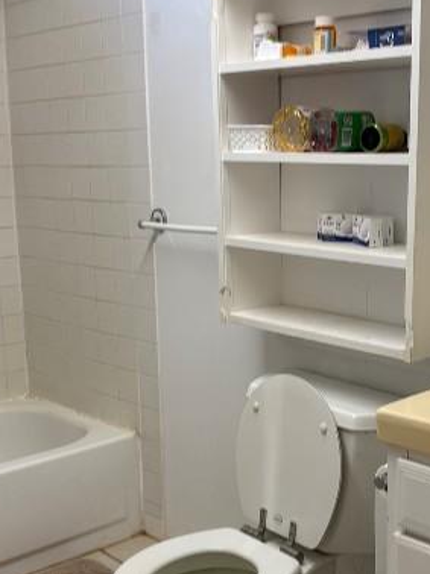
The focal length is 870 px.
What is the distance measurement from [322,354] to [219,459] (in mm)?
578

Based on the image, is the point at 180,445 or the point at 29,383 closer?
the point at 180,445

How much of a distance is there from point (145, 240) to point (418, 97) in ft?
4.23

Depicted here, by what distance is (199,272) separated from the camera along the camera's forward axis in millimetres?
2624

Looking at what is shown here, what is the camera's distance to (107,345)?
9.96ft

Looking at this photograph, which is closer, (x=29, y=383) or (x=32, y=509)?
(x=32, y=509)

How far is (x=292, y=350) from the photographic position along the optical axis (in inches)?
93.0

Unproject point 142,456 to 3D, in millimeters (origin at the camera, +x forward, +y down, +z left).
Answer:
(2943, 578, 248)

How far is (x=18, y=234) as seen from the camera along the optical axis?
342cm

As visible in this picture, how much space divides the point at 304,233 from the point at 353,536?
784 millimetres

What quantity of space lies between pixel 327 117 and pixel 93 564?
1630 millimetres

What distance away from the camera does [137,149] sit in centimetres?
280

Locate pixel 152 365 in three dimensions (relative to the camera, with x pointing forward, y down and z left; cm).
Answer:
(285, 26, 20)

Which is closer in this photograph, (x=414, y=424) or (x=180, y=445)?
(x=414, y=424)

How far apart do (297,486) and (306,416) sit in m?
0.17

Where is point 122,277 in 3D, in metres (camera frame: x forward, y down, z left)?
(2.93, -0.03, 0.30)

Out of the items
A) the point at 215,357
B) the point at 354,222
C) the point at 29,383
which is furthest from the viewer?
the point at 29,383

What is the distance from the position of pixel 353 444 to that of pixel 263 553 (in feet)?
1.14

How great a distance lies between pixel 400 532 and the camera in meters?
1.52

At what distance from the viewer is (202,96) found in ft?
8.28

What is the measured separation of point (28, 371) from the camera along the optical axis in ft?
11.5

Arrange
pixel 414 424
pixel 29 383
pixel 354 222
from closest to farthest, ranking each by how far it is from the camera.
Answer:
pixel 414 424, pixel 354 222, pixel 29 383

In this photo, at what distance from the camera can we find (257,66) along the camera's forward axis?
80.9 inches
